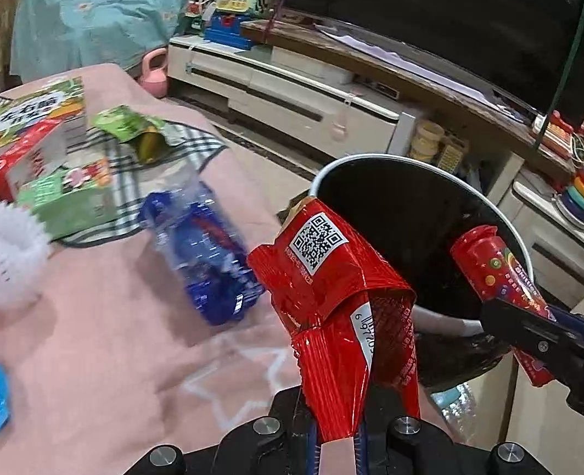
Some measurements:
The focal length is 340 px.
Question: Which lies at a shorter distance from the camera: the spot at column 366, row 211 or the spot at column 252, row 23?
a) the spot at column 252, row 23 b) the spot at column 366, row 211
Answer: b) the spot at column 366, row 211

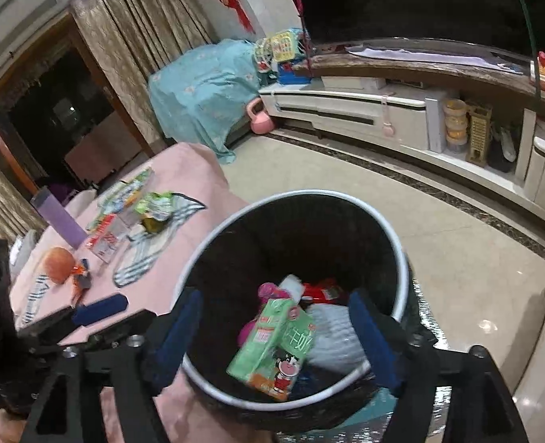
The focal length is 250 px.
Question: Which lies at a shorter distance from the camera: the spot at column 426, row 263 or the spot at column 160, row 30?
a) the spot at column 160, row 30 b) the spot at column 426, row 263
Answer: b) the spot at column 426, row 263

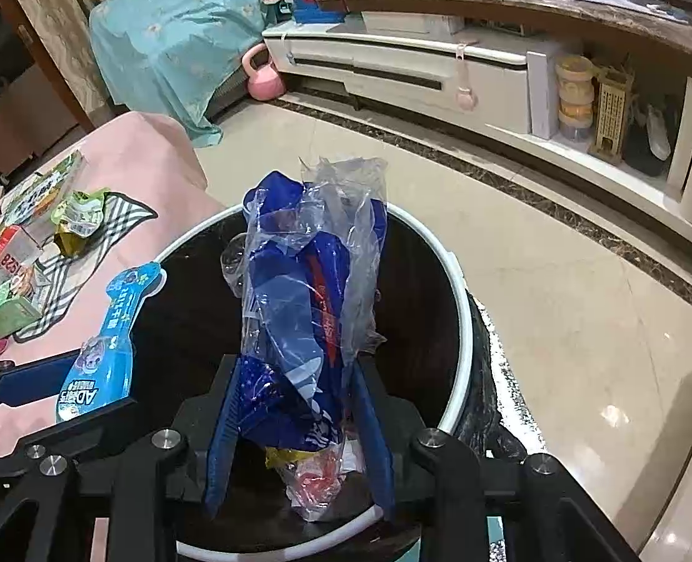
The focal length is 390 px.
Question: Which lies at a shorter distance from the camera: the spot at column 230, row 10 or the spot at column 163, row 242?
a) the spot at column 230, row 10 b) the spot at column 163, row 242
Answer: b) the spot at column 163, row 242

